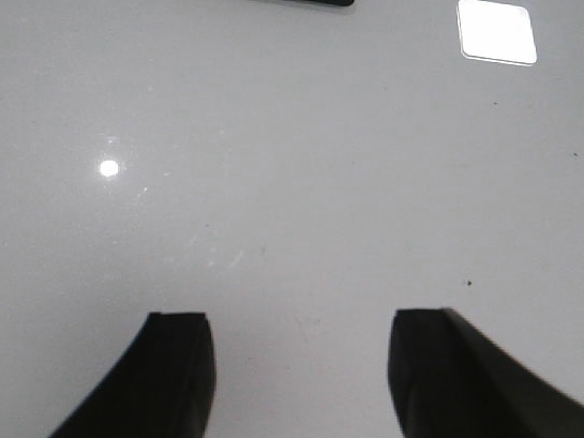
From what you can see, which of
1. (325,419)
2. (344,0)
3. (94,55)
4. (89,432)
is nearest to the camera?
(89,432)

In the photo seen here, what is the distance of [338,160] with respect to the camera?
418mm

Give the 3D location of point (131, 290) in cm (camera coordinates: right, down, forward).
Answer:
(-10.7, 4.8, 35.2)

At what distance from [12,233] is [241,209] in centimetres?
15.6

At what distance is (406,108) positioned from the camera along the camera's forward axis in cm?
45.0

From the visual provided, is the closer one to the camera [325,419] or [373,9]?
[325,419]

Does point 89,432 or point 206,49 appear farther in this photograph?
point 206,49

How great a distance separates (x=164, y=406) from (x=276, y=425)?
0.261 meters

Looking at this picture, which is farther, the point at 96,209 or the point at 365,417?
the point at 96,209

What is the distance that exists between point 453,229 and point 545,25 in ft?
0.853

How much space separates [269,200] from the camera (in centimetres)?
39.5

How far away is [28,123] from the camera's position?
399 millimetres

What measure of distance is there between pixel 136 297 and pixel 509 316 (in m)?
0.258

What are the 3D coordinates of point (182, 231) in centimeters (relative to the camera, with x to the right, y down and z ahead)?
(-7.8, 0.9, 37.5)

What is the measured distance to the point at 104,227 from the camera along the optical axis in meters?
0.369

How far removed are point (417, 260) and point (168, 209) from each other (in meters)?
0.185

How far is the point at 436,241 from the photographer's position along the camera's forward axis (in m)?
0.396

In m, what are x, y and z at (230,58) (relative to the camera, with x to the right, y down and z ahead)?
(-0.052, -0.138, 0.451)

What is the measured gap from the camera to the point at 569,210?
0.423 m

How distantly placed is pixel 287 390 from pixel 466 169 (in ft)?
0.743

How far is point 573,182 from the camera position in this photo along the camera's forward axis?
0.436 m

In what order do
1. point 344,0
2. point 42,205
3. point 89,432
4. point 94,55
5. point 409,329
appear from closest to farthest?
point 89,432
point 409,329
point 42,205
point 94,55
point 344,0

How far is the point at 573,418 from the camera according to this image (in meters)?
0.076
